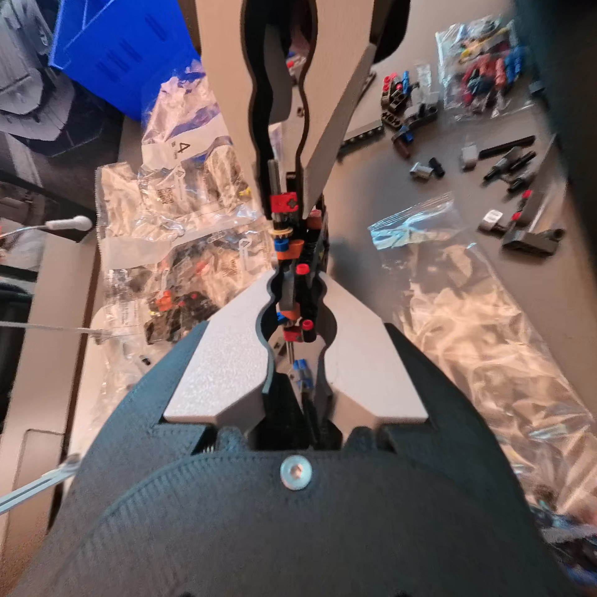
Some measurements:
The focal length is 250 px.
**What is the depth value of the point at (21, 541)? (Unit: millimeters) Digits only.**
307

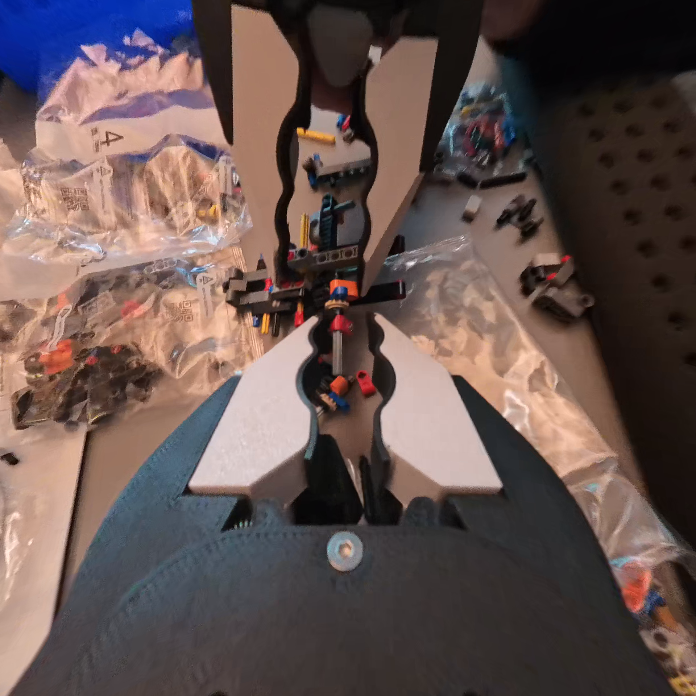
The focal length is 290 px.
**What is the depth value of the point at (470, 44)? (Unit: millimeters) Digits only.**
103

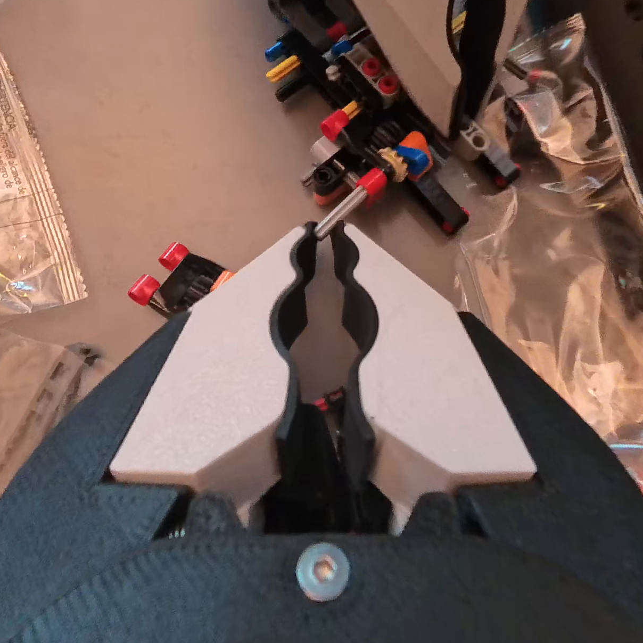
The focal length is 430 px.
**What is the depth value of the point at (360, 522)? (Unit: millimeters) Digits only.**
149

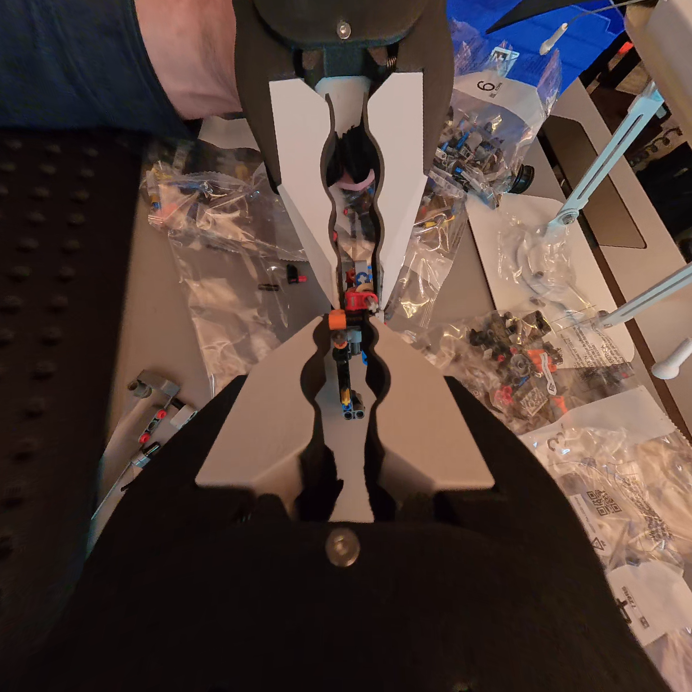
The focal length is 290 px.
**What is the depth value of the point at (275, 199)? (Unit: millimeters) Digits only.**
266

